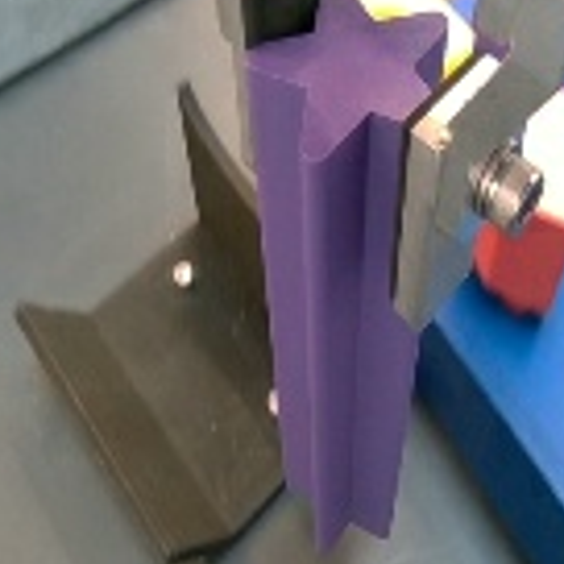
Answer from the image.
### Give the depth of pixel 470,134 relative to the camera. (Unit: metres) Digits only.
0.107

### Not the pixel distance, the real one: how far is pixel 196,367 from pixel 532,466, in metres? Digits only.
0.157

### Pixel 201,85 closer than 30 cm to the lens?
no

